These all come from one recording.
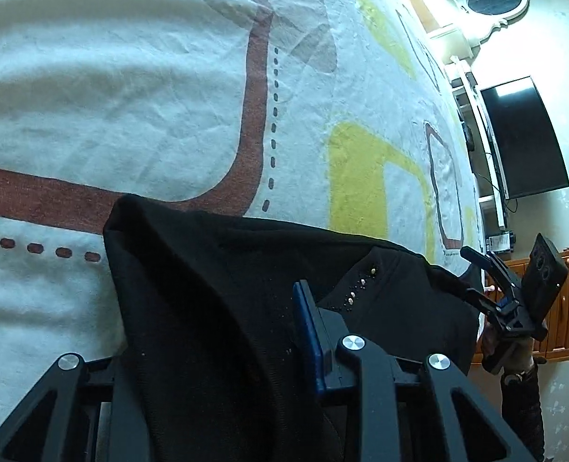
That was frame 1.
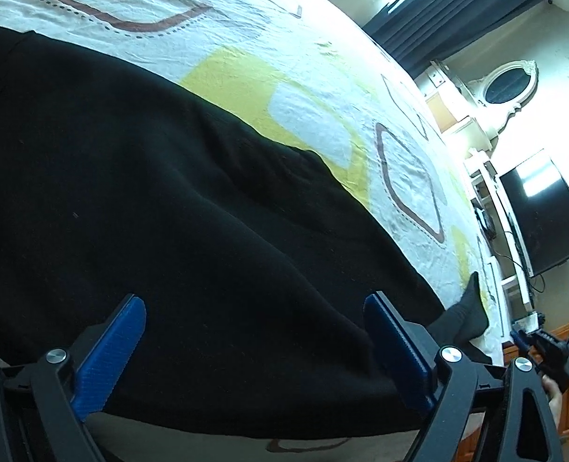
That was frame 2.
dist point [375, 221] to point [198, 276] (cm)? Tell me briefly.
20.9 centimeters or so.
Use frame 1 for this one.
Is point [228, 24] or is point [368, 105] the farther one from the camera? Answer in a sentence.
Point [368, 105] is the farther one.
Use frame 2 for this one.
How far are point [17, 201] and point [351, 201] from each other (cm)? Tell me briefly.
approx 27.0 centimeters
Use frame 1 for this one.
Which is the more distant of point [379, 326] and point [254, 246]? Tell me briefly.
Point [379, 326], by depth.
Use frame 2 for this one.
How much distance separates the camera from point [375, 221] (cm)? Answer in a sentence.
I'd say 29.5 centimeters.
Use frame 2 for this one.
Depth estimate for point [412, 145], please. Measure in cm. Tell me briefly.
Depth: 65.2 centimeters.
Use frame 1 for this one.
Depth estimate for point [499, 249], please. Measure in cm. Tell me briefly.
Estimated at 154.5 centimeters.
